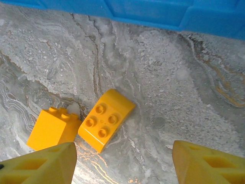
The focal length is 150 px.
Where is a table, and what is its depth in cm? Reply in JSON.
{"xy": [183, 96], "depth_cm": 15.1}
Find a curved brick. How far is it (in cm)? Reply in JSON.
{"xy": [105, 120], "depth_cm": 14.6}
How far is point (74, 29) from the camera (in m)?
0.19
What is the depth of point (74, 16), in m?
0.19
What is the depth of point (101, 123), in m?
0.15
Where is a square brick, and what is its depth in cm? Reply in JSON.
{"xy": [54, 128], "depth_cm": 14.3}
